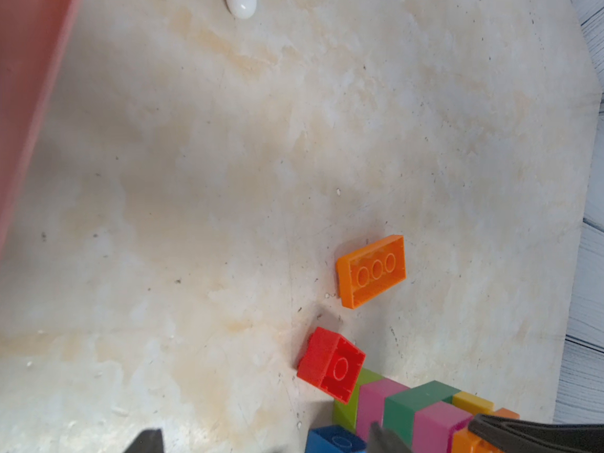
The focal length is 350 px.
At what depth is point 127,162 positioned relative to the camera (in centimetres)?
14.1

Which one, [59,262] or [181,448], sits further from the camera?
[181,448]

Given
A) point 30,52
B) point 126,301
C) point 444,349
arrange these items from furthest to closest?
point 444,349, point 126,301, point 30,52

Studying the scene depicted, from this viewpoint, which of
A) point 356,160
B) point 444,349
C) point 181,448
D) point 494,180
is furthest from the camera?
point 494,180

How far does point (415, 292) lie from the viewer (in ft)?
1.020

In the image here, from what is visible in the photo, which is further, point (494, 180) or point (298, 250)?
point (494, 180)

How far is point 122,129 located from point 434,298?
292 mm

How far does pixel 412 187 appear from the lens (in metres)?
0.299

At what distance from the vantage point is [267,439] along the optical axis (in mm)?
202

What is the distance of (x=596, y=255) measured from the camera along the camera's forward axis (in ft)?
2.347

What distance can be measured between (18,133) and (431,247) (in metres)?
0.304

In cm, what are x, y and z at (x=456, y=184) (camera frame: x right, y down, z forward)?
(14.1, -3.6, 35.2)

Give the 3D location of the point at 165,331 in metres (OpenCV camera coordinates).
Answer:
(-0.064, 0.046, 0.155)

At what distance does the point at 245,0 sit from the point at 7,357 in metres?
0.172

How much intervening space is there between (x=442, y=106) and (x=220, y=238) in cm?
24.3

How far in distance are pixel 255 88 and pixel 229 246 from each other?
78 millimetres

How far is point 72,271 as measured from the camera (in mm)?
127

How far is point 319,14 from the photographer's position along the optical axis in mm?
216

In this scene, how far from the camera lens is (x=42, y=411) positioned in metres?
0.121

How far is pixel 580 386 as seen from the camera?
0.688m

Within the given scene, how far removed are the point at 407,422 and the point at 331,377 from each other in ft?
0.165

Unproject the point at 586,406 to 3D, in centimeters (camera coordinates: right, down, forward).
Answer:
(49.4, 29.7, 68.0)

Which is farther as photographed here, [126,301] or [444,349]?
[444,349]
